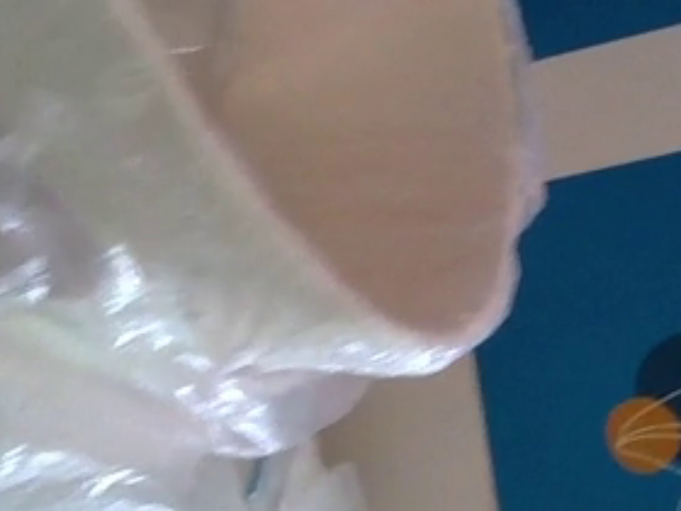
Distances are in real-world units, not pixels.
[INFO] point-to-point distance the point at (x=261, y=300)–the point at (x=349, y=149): 8 inches
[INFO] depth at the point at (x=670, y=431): 30 inches
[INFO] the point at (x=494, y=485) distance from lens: 32 inches
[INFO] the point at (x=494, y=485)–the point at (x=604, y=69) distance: 15 inches
